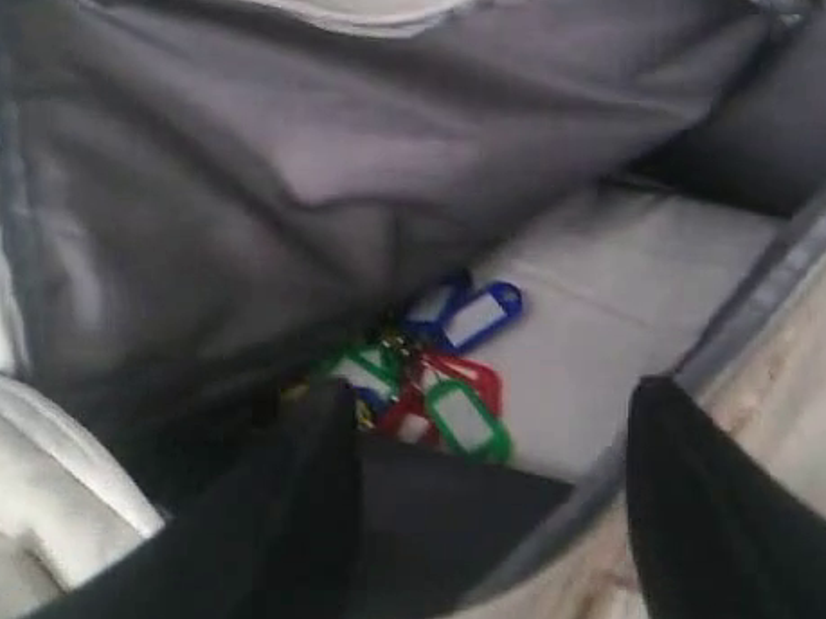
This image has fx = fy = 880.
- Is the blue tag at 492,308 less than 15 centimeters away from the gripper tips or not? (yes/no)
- no
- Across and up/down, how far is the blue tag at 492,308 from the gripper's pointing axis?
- right 0.4 centimeters; down 10.9 centimeters
